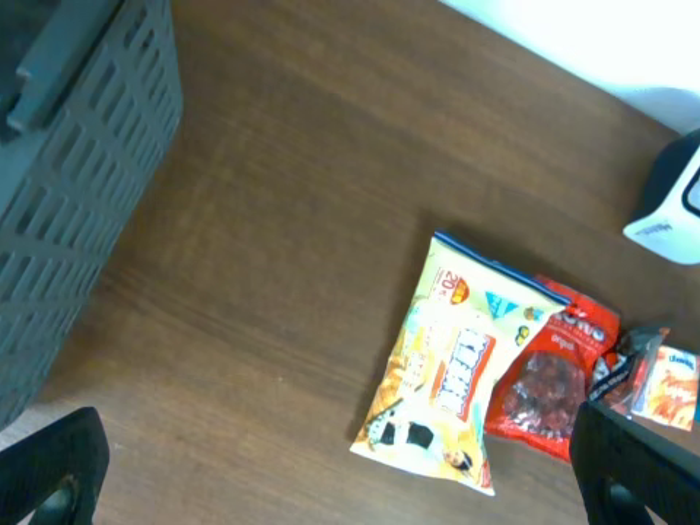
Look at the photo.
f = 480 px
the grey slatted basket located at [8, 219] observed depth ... 215 millimeters
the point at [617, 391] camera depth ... 470 millimeters
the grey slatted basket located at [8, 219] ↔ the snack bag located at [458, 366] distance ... 356 millimeters
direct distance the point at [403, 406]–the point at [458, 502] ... 120 millimeters
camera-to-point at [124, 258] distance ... 438 millimeters
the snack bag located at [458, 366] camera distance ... 432 millimeters
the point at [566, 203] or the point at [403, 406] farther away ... the point at [566, 203]
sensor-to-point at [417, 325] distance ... 445 millimeters
